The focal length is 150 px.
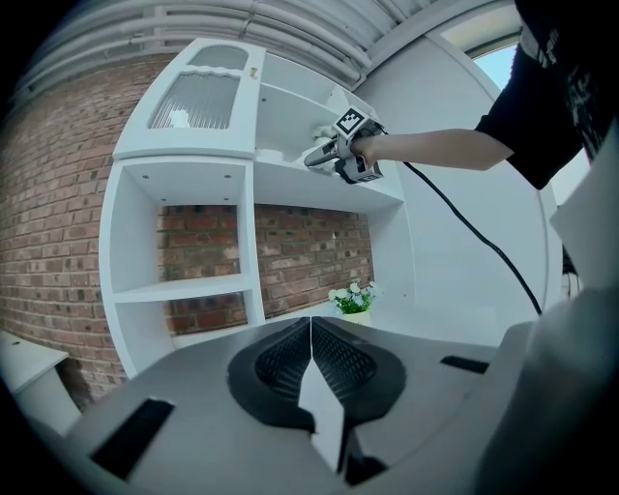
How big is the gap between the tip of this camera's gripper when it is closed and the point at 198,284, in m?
0.263

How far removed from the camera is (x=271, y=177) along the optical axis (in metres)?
0.350

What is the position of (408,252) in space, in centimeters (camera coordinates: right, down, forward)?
(48.4, 2.6, 63.3)

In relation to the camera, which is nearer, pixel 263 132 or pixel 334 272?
pixel 263 132

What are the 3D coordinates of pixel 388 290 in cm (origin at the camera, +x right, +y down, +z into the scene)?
(43.8, 24.0, 73.7)

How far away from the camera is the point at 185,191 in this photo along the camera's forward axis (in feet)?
0.973

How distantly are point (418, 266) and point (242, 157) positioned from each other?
0.785 meters

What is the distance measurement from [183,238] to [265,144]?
49.3 centimetres

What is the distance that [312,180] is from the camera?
39.0cm

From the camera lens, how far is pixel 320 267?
28.02 inches

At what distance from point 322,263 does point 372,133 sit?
1.877 ft

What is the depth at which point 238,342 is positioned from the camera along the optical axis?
0.070m

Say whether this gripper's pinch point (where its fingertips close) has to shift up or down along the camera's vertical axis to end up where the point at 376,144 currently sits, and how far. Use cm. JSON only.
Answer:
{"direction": "up", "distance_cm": 26.0}

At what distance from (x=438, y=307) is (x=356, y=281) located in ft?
1.510

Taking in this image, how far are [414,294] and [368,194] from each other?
0.530 meters

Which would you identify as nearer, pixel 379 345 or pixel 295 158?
pixel 379 345

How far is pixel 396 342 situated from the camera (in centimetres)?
6.4

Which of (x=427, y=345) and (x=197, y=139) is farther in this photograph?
(x=197, y=139)

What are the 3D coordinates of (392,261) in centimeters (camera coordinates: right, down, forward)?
(43.8, 7.5, 71.2)

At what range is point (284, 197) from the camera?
1.620 ft

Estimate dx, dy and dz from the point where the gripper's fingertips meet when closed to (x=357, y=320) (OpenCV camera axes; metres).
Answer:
(0.155, 0.195, 0.343)

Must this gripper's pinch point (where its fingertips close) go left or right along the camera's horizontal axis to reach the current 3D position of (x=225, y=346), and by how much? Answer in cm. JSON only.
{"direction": "left", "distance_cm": 5.4}

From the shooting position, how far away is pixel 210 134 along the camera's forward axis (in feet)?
0.690

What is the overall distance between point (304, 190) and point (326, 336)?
1.462 ft

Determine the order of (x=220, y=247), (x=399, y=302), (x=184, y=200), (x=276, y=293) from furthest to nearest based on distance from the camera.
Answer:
(x=399, y=302)
(x=276, y=293)
(x=220, y=247)
(x=184, y=200)

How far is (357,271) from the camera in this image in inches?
33.67

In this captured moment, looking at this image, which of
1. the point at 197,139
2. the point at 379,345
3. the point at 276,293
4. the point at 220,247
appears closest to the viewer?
the point at 379,345
